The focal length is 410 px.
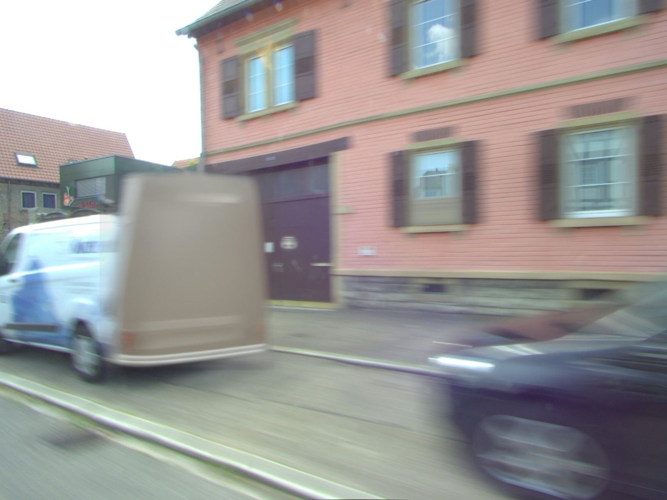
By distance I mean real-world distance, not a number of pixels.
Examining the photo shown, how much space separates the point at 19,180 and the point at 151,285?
35610 mm

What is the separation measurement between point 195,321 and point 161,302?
0.47 meters

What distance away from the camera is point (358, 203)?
9267mm

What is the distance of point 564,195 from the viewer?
6.96 meters

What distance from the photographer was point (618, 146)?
6.74 m

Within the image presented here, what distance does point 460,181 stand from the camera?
7904mm

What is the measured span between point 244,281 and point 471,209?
4533 millimetres

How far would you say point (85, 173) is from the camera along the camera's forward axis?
2888 cm

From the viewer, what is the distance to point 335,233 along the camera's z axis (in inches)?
378

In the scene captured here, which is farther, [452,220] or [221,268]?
[452,220]

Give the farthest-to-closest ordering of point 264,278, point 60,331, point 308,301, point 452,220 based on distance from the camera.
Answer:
point 264,278 > point 308,301 > point 452,220 > point 60,331

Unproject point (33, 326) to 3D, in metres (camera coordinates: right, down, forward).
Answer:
(-4.03, 1.00, 5.75)

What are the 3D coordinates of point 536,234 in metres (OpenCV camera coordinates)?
(3.70, -0.27, 7.23)

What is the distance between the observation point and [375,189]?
355 inches

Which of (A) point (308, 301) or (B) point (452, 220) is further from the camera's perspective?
(A) point (308, 301)

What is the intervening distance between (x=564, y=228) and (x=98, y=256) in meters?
7.07

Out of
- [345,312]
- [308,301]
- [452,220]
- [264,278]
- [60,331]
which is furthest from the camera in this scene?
[264,278]

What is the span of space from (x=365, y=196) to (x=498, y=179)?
113 inches

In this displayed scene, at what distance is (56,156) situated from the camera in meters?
35.5

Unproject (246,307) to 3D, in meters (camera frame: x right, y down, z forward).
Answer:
(-1.25, 0.81, 6.04)

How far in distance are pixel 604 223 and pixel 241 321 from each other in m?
6.04

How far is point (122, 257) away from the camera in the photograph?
4.77 meters

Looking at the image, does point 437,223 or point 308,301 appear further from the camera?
point 308,301
